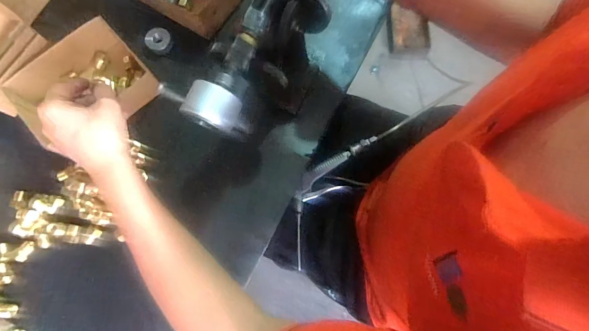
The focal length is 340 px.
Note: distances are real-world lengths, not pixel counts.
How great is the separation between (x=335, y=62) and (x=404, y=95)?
0.75 metres

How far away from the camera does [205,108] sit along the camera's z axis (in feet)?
0.95

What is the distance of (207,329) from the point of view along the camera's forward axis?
10.65 inches

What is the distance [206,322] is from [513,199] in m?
0.23

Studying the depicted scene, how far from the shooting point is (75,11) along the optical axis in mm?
560

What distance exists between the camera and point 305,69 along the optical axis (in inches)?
19.55

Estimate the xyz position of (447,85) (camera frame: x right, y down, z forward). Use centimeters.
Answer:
(51.3, -26.9, 115.7)

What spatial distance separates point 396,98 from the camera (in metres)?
1.18

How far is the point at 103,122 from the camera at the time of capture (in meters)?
0.33

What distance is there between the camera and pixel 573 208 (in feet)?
0.59

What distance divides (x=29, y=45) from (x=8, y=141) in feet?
0.54

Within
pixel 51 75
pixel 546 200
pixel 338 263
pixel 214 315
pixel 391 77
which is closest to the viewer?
pixel 546 200

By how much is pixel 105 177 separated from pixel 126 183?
0.02 metres

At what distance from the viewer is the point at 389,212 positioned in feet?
1.38

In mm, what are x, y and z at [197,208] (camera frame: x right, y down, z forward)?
(-127, 56, 450)

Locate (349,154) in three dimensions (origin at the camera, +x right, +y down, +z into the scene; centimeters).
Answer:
(9.4, -1.9, 58.6)

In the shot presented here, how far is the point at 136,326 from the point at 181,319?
7.53 inches

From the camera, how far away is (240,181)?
1.530 ft

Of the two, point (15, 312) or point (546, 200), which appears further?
point (15, 312)

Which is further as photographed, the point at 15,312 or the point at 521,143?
the point at 15,312

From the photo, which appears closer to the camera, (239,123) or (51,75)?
(239,123)

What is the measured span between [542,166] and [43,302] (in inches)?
21.02

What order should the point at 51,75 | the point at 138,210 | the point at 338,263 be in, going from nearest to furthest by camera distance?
the point at 138,210, the point at 51,75, the point at 338,263
